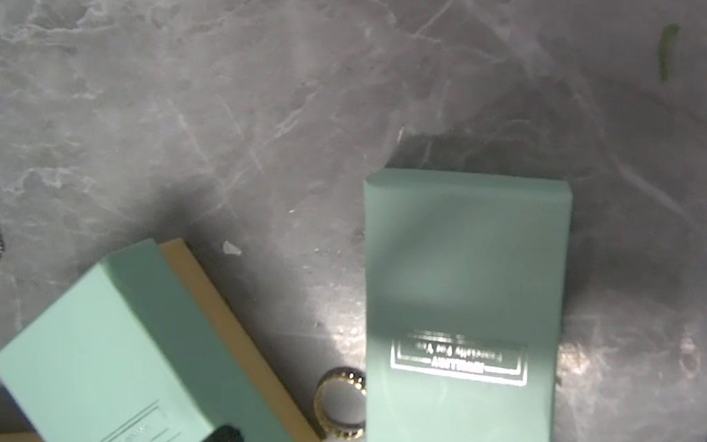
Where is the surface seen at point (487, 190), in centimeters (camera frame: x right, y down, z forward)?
(3.2, -0.7, 10.7)

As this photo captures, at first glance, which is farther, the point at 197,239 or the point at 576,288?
the point at 197,239

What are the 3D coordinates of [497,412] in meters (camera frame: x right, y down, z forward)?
(0.037, 0.045, 0.116)

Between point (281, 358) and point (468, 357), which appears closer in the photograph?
point (468, 357)

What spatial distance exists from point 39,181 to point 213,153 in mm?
64

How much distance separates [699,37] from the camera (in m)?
0.094

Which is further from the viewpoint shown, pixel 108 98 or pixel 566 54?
pixel 108 98

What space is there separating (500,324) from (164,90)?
0.116 meters

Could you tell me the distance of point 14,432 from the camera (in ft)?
0.685

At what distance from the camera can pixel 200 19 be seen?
0.469 feet

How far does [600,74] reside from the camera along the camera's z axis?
10.5cm

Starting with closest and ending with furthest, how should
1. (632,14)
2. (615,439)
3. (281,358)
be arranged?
(632,14), (615,439), (281,358)

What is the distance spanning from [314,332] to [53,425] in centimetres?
7.1

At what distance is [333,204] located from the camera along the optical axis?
0.140 metres

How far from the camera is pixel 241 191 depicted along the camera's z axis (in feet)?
0.494

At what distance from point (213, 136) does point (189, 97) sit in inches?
0.49

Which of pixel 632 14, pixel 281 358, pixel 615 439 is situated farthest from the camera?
pixel 281 358

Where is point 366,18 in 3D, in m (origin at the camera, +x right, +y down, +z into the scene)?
(0.004, -0.051, 0.125)

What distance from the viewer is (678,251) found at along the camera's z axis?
4.18 inches

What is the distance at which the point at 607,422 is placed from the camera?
123 millimetres

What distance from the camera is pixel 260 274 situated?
155 mm
